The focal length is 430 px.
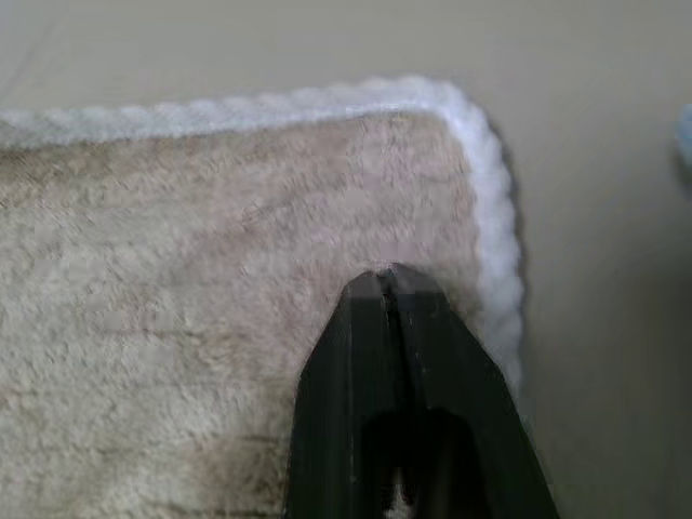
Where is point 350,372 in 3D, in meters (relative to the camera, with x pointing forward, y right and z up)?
(0.062, 0.002, -0.017)

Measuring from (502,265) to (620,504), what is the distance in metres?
0.05

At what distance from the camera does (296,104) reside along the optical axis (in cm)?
13.2

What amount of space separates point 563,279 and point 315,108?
0.09 m

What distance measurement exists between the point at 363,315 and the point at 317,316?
0.03 metres

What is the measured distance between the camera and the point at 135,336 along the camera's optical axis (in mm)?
99

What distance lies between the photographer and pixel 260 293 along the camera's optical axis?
0.335 ft

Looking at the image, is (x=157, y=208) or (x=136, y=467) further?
(x=157, y=208)

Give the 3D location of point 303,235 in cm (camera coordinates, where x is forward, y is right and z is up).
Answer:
(11.0, -0.9, 0.6)

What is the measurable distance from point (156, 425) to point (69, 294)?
43mm

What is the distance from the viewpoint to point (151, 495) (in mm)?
83

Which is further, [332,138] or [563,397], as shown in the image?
[332,138]

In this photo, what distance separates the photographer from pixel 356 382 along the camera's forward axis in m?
0.06

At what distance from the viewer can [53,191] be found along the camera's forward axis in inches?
4.87

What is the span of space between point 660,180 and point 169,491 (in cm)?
14.1

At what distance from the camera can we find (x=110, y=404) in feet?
0.30

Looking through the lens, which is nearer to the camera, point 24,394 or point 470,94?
point 24,394

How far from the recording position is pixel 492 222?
108 mm

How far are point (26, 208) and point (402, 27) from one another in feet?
0.44

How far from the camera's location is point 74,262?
0.11 meters

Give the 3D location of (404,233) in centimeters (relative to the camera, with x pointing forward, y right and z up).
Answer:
(10.8, 1.6, 0.7)
